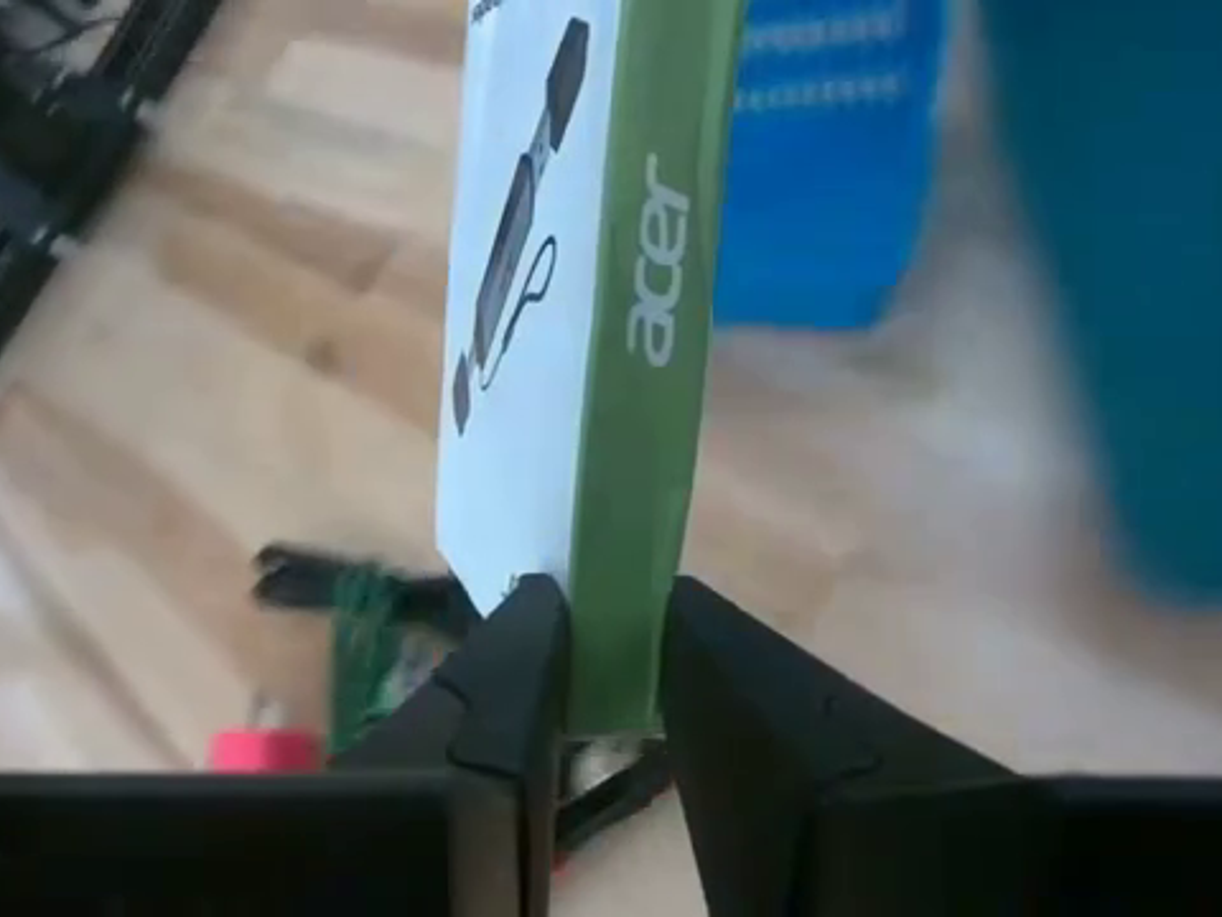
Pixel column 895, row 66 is 0.022 m above the tabletop.
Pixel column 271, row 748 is 0.030 m above the tabletop.
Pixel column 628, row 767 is 0.019 m above the tabletop.
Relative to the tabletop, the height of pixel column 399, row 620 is 0.023 m.
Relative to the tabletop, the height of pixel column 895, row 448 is 0.000 m.
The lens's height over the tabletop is 0.276 m.
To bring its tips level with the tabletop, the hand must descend 0.175 m.
